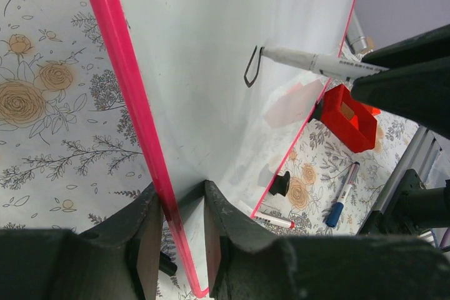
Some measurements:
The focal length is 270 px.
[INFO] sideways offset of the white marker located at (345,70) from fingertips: 8.1 centimeters right.
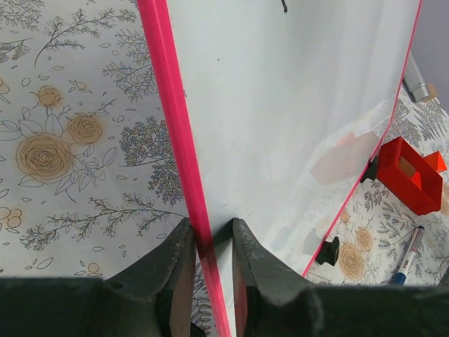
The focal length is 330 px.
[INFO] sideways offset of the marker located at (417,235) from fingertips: 27.7 centimeters right.
